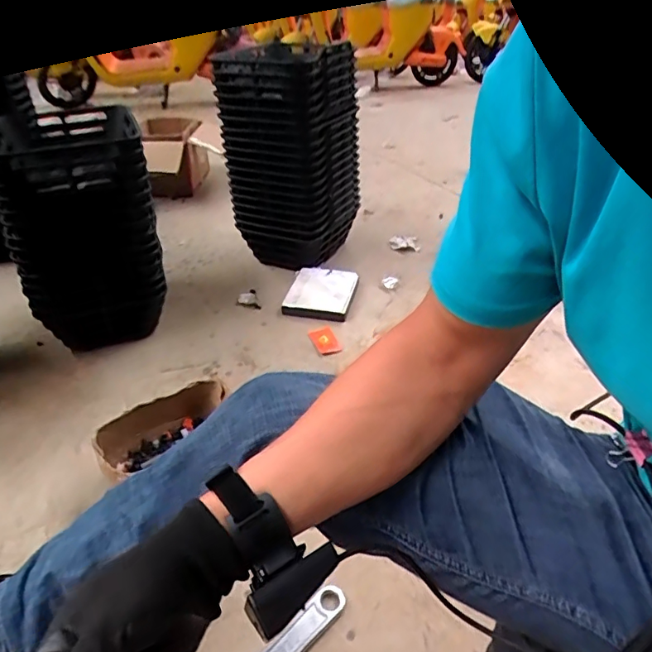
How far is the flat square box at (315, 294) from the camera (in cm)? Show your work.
Opposite edges: (289, 289), (353, 298)
Physical size: about 16.3 cm
Size in pixels = sqrt((353 - 289)^2 + (298 - 289)^2) = 65 px
Focal length: about 490 px
Distance from the camera = focal length * physical size / size in pixels = 490 * 16.3 / 65 = 122.9 cm
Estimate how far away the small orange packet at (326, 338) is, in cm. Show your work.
Opposite edges: (318, 328), (332, 354)
Physical size: about 6.5 cm
Size in pixels = sqrt((332 - 318)^2 + (354 - 328)^2) = 30 px
Distance from the camera = focal length * physical size / size in pixels = 490 * 6.5 / 30 = 106.2 cm
